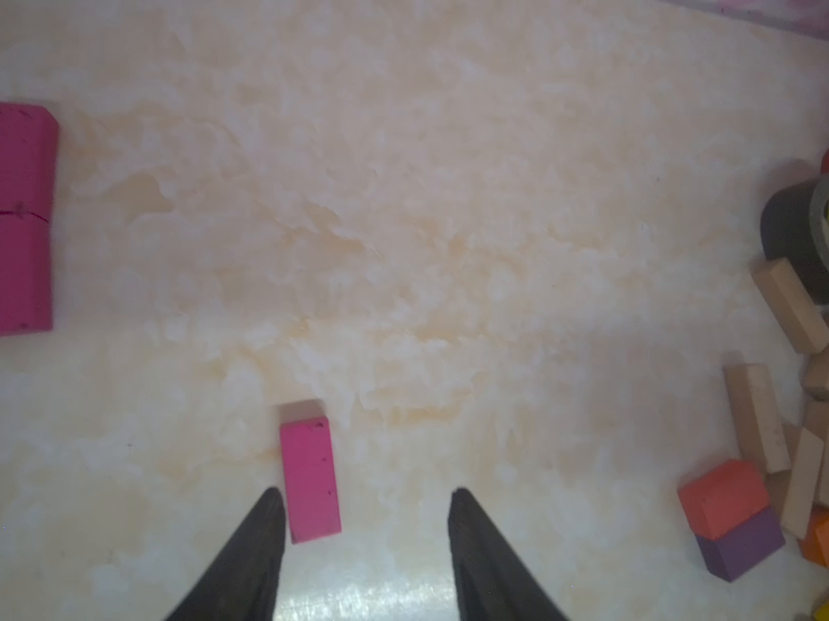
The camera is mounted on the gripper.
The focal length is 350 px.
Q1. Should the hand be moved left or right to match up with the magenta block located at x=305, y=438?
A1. left

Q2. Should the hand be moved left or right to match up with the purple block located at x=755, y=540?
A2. right

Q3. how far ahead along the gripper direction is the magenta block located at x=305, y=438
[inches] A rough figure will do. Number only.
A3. 3

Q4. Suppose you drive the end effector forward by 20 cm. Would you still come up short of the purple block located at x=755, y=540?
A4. No

